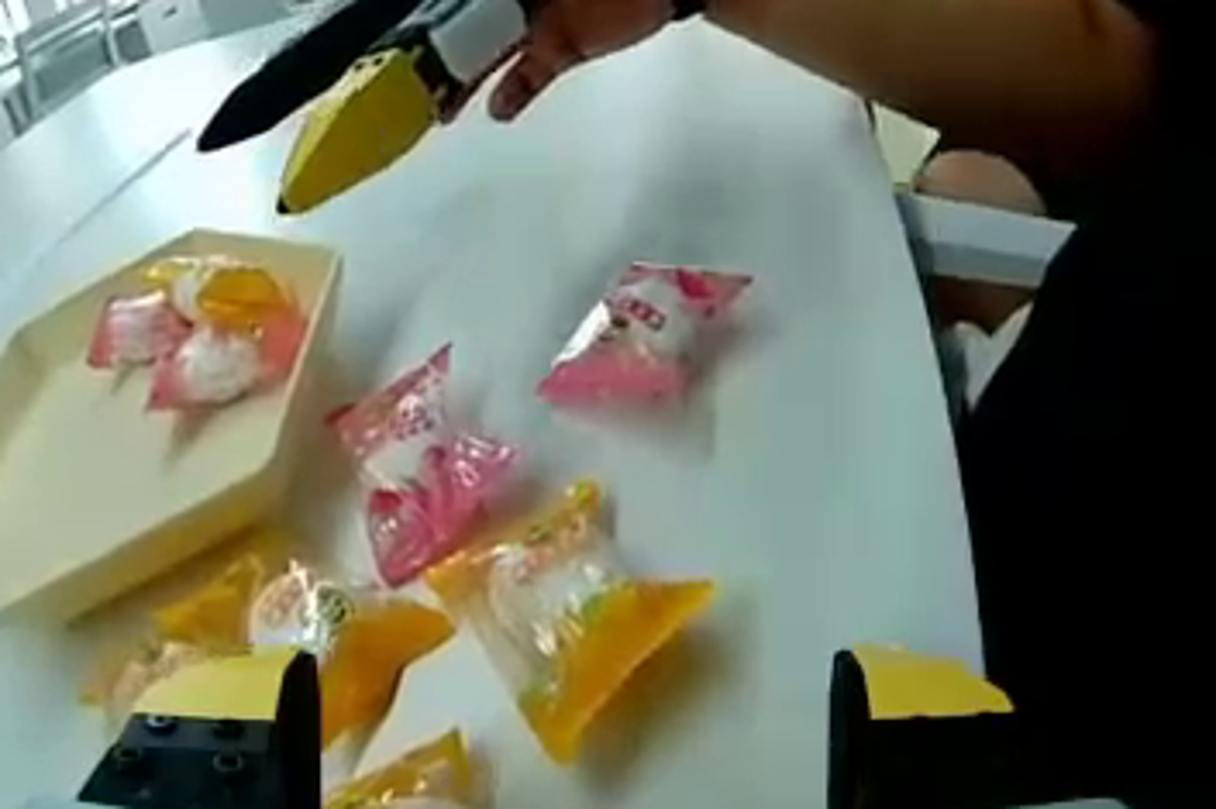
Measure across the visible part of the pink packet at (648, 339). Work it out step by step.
Real size ≈ 3.8 cm
Edge pixels: (598, 304), (694, 370)
Size in the image = √((694 - 598)² + (370 - 304)²) = 116 px
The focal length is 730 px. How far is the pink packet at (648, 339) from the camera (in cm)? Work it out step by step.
Distance from the camera = focal length · real size / size in the image = 730 · 3.8 / 116 = 23.9 cm
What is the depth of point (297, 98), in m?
0.27
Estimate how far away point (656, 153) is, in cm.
36.9
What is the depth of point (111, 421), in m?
0.26
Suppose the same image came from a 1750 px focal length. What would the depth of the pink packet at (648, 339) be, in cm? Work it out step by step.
Distance from the camera = focal length · real size / size in the image = 1750 · 3.8 / 116 = 57.3 cm
